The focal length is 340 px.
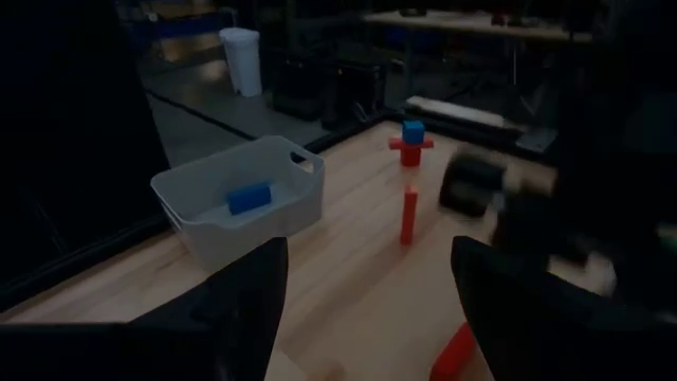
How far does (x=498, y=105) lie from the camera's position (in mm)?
3186

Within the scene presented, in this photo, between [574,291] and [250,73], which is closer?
[574,291]

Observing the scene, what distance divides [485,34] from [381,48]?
1.594m

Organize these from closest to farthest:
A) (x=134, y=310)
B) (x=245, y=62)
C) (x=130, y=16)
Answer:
(x=134, y=310) < (x=245, y=62) < (x=130, y=16)

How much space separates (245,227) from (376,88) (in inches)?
90.62

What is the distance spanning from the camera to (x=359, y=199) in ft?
1.729

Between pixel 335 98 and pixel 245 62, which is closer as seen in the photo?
pixel 335 98

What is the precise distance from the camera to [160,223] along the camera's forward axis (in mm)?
465

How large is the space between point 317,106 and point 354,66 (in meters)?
0.608

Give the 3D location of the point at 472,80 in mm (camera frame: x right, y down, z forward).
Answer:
(1387, -1194, 3600)

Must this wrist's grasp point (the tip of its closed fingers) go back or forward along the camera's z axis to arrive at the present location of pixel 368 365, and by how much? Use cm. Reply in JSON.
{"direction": "forward", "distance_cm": 19.8}

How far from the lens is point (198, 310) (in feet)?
0.197

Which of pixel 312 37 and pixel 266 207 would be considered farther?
pixel 312 37

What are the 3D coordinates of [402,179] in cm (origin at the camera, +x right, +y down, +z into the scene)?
(10.3, -2.4, 57.3)

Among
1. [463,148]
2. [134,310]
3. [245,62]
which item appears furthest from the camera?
[245,62]

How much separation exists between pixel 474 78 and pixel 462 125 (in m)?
3.295

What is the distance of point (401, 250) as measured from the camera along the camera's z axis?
432 millimetres

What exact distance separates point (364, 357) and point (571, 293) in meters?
0.280

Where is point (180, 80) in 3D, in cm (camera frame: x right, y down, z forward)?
(-197.6, -139.1, 418.5)

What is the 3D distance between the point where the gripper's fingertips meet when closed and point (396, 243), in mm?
341

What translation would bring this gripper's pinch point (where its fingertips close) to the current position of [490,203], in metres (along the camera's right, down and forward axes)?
(0.091, -0.012, 0.122)

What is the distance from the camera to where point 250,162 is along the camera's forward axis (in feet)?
1.704

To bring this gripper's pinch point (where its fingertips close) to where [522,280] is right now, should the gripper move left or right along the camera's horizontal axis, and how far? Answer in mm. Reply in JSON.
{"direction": "right", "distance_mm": 29}

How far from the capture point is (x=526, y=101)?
285.0 cm

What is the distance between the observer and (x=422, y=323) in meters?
0.343

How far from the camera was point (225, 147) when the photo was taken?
2658 mm

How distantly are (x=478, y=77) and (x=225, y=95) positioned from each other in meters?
2.718
